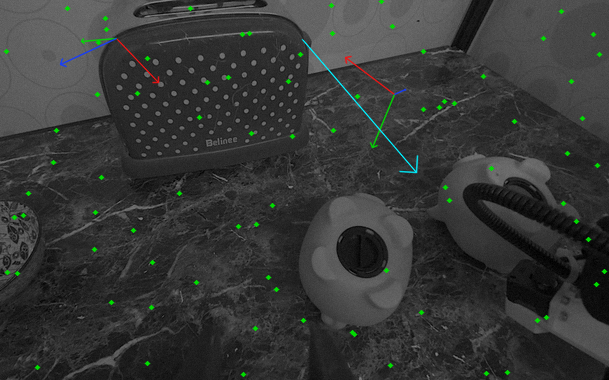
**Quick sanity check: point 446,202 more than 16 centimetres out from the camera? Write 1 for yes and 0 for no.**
1

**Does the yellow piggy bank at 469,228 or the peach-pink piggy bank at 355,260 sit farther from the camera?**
The yellow piggy bank

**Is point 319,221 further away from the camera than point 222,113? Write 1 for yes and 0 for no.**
0

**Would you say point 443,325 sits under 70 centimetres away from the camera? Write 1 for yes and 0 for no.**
1

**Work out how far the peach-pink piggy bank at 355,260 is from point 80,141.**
45.4 centimetres

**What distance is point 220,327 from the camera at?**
30.8 centimetres

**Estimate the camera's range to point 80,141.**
43.7 centimetres

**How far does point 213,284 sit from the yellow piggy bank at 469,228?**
28.7 centimetres

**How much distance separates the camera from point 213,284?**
33.4 centimetres

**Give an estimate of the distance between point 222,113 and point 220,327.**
23.4 centimetres

